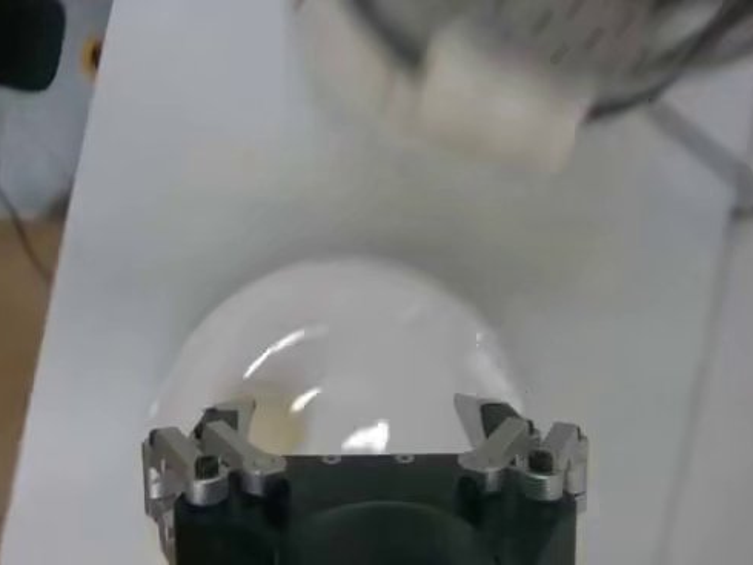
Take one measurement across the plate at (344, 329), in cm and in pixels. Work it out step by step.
Actual span ≈ 27.6 cm
Edges: (177, 356), (501, 356)
Span in pixels = 501 - 177 = 324 px
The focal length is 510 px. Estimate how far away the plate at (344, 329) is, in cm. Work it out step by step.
Distance from the camera = focal length * actual span / span in pixels = 510 * 27.6 / 324 = 43.4 cm
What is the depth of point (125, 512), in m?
0.41
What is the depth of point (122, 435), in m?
0.41
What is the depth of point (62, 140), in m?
0.88
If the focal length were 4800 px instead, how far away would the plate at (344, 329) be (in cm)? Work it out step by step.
Distance from the camera = focal length * actual span / span in pixels = 4800 * 27.6 / 324 = 408.9 cm
